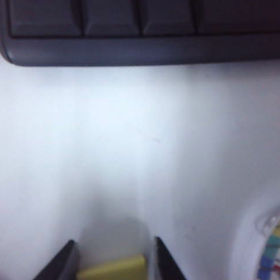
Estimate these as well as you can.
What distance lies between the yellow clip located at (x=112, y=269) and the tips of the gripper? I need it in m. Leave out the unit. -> 0.010
